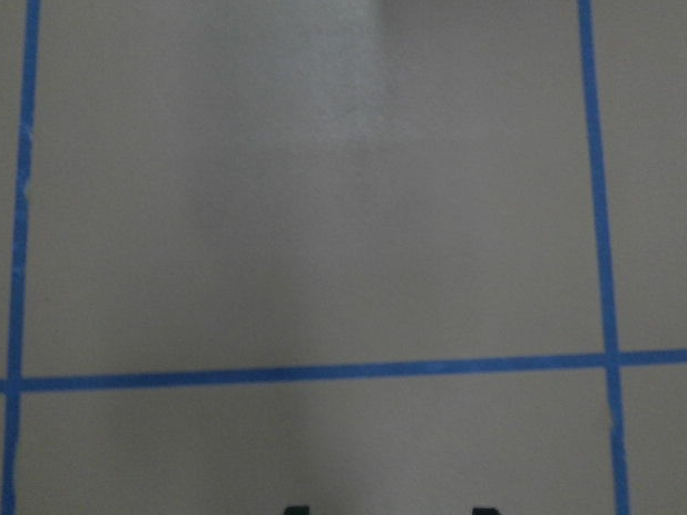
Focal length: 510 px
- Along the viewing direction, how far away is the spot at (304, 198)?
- Roughly 35.8 centimeters.
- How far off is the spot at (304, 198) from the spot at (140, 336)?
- Roughly 14.4 centimeters.
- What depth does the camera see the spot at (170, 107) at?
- Roughly 36.4 centimeters.
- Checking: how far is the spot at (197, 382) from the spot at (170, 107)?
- Roughly 19.2 centimeters.
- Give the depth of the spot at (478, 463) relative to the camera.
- Roughly 34.0 centimeters.
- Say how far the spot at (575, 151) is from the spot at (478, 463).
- Roughly 22.5 centimeters.
